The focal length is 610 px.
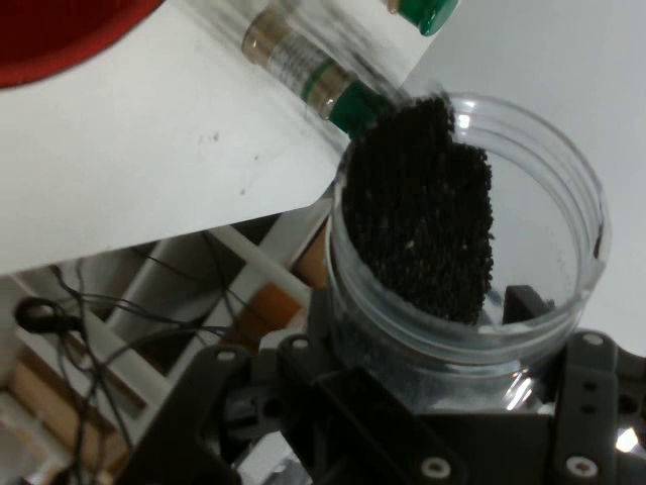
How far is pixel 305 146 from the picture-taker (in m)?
0.663

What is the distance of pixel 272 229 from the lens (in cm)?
126.1

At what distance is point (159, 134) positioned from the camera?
1.333ft

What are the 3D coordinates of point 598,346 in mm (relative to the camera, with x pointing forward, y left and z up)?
(143, -64, -24)

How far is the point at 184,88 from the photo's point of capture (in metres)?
0.393

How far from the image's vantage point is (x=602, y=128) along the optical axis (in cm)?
83.7

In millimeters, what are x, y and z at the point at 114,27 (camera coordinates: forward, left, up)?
(216, 73, 75)

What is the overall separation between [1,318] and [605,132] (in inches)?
46.33

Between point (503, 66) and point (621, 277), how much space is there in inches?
14.00

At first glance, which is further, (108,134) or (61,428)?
(61,428)

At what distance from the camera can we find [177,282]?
4.601ft

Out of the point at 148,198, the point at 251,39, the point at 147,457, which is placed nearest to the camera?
the point at 147,457

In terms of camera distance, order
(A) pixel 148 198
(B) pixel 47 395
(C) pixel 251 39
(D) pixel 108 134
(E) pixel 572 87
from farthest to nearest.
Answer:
1. (B) pixel 47 395
2. (E) pixel 572 87
3. (A) pixel 148 198
4. (C) pixel 251 39
5. (D) pixel 108 134

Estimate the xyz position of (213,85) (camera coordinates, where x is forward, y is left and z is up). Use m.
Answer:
(0.420, 0.076, 0.107)

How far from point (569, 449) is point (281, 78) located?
1.167 ft

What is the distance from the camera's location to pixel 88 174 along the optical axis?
36.9cm

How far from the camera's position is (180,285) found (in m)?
1.419

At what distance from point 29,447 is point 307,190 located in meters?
1.144

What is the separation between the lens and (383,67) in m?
0.702

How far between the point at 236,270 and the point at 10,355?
561 millimetres

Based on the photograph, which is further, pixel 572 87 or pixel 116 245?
pixel 572 87

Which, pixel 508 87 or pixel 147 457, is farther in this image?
pixel 508 87

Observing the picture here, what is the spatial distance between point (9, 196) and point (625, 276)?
33.23 inches
